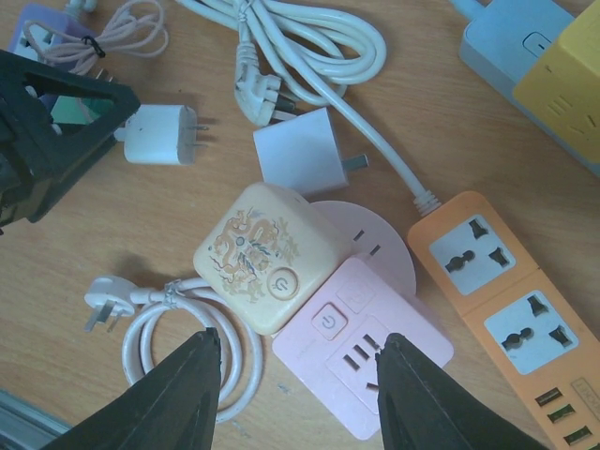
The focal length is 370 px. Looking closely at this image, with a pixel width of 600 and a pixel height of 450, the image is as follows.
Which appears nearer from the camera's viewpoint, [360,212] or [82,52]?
[360,212]

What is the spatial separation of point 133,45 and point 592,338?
0.352m

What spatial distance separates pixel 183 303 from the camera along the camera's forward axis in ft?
0.843

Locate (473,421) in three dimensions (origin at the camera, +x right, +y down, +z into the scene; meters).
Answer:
(0.026, 0.029, 0.054)

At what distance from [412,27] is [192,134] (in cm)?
17.0

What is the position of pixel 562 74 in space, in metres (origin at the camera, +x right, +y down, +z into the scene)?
(0.116, -0.064, 0.159)

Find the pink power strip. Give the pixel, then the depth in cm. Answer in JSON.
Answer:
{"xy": [360, 362], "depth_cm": 15.8}

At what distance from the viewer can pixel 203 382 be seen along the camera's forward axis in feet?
0.268

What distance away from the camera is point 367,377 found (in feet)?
0.514

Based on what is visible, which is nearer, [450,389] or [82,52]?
[450,389]

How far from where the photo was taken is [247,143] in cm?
26.9

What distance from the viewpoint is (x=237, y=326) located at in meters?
0.263

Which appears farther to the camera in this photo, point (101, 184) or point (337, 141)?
point (101, 184)

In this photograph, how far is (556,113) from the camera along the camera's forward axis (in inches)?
7.19

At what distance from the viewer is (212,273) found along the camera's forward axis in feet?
0.572

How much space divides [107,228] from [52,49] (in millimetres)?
142

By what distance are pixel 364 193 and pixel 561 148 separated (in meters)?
0.120

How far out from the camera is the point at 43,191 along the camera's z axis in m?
0.191
